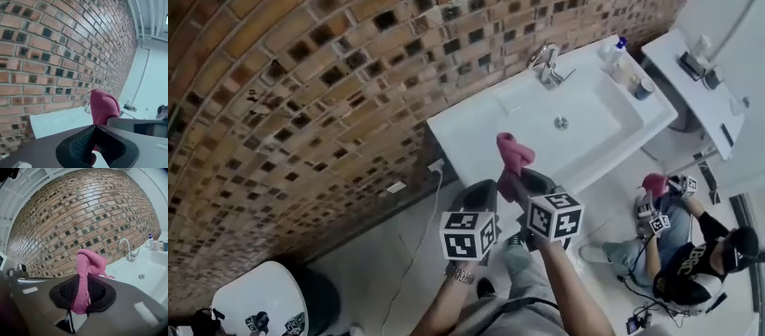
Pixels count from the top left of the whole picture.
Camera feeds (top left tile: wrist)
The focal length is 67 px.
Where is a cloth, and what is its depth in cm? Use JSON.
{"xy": [103, 106], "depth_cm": 15.0}
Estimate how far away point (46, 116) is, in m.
0.38
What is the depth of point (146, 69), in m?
1.33
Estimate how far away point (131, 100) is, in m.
1.48
